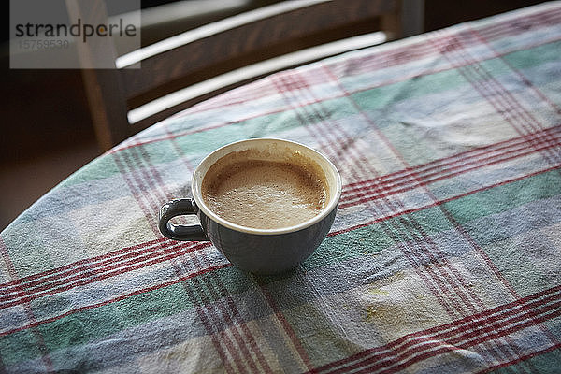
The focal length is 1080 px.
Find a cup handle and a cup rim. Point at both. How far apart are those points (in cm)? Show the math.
Cup handle: at (179, 228), depth: about 69.3 cm
Cup rim: at (266, 231), depth: about 65.2 cm
Offset in the image plane: about 5.6 cm
Depth offset = 69.3 - 65.2 = 4.1 cm
Straight-line distance = sqrt(offset in the image plane^2 + depth offset^2) = sqrt(5.6^2 + 4.1^2) = 6.9 cm
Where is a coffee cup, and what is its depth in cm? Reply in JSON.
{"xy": [258, 204], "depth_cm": 69.2}
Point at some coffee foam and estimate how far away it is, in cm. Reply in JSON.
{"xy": [266, 188], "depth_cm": 70.9}
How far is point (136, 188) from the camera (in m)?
0.77
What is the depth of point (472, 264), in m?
0.71
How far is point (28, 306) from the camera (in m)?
0.68
